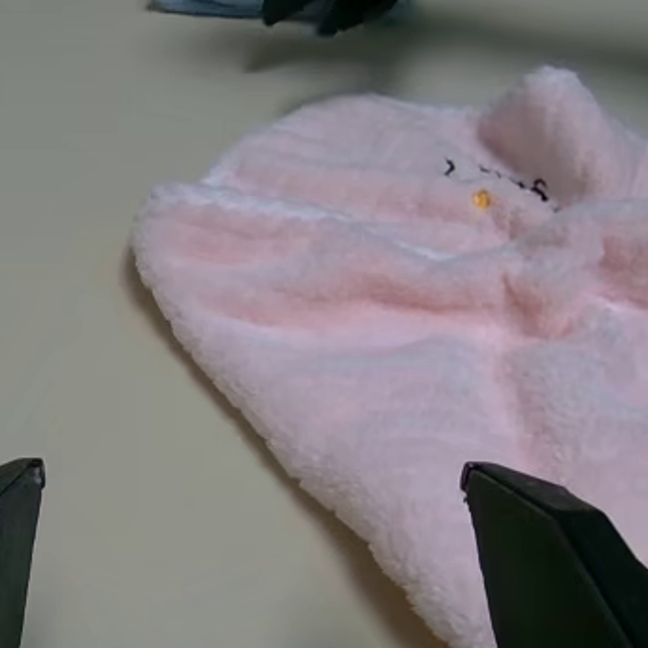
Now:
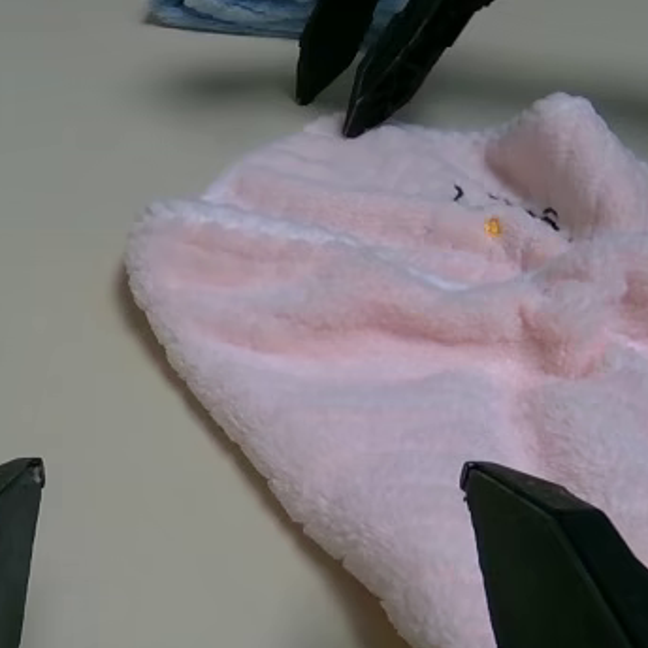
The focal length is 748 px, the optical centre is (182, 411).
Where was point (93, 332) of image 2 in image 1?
[104, 310]
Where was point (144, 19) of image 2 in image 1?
[146, 6]
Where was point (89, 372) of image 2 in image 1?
[102, 346]
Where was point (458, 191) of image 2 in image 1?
[450, 165]
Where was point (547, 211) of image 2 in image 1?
[537, 182]
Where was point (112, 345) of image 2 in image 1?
[122, 322]
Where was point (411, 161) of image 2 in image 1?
[405, 137]
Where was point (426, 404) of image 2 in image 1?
[413, 367]
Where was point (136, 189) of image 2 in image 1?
[142, 173]
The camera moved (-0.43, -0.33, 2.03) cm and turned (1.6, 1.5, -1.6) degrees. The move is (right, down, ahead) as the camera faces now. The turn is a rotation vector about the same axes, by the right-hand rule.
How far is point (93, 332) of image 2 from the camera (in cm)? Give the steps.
Same point in image 1: (104, 310)
Lens distortion: small
With the camera's turn undone = (104, 310) rotated by (-1.6, -1.5, 1.6) degrees = (87, 329)
Disparity in x = 87 - 93 = -6 px, too small to triangulate
Depth: about 25.3 cm
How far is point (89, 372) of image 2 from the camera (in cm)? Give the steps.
Same point in image 1: (102, 346)
Lens distortion: small
With the camera's turn undone = (102, 346) rotated by (-1.6, -1.5, 1.6) degrees = (84, 364)
Disparity in y = 364 - 372 = -8 px, too small to triangulate
Depth: about 23.7 cm
